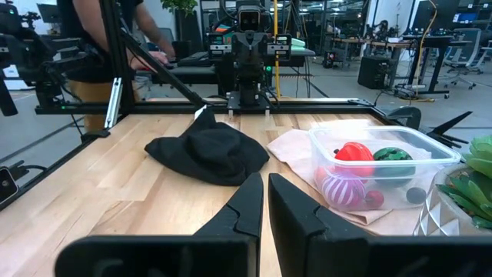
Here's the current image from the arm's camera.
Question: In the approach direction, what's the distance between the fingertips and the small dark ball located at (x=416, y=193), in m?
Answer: 0.177

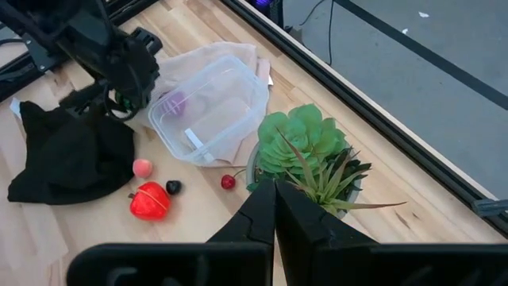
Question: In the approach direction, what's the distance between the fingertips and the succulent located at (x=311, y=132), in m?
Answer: 0.173

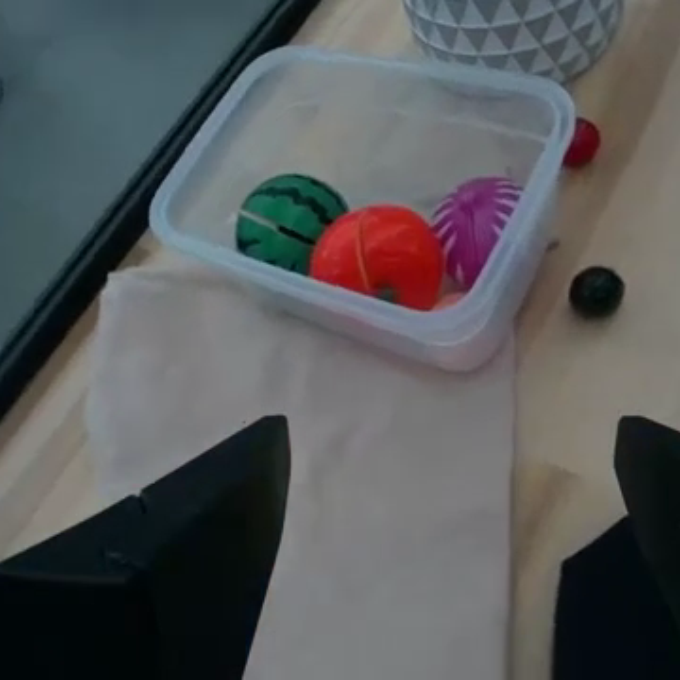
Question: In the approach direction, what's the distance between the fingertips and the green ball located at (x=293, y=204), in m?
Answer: 0.204

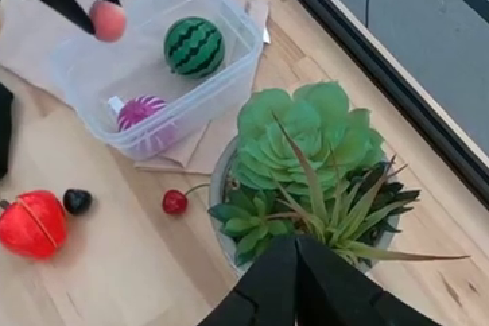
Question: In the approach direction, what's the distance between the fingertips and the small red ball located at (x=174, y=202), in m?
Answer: 0.278

